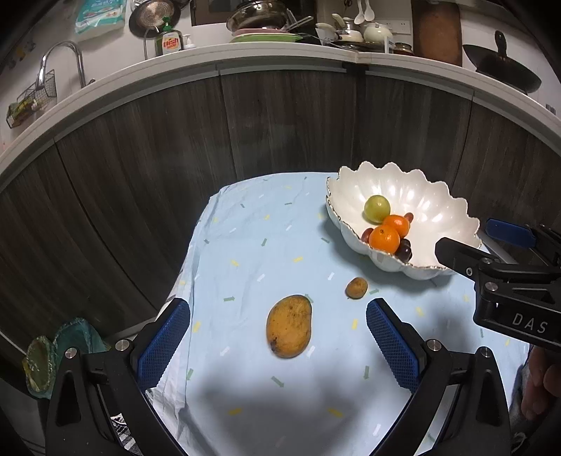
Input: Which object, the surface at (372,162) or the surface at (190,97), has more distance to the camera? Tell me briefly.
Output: Probably the surface at (372,162).
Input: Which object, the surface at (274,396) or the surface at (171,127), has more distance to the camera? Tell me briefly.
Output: Probably the surface at (171,127).
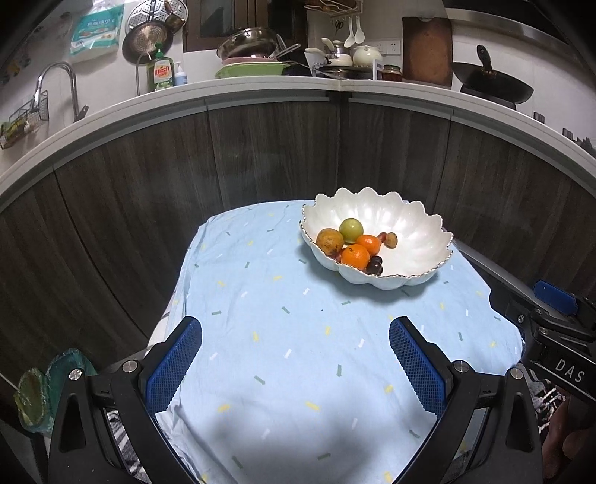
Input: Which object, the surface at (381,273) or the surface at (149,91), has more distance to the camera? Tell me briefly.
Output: Probably the surface at (149,91).
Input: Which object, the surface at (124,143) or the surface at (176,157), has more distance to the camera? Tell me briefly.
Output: Probably the surface at (176,157).
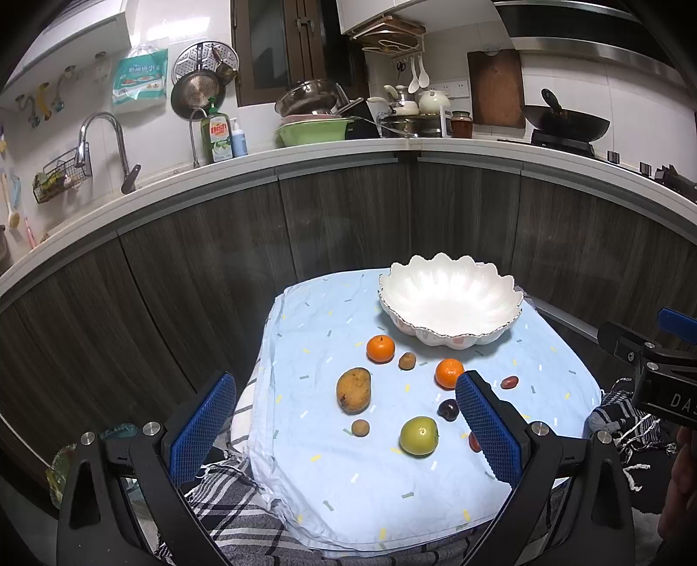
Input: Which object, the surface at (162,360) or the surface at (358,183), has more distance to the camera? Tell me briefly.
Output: Probably the surface at (358,183).
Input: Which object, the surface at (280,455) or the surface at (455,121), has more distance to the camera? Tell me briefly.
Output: Probably the surface at (455,121).
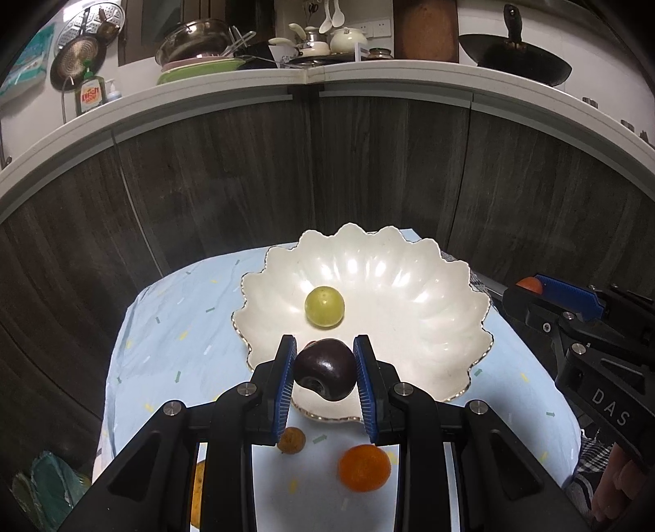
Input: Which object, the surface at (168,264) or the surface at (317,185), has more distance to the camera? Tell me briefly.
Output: Probably the surface at (317,185).
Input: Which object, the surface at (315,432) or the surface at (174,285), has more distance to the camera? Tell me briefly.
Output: Probably the surface at (174,285).
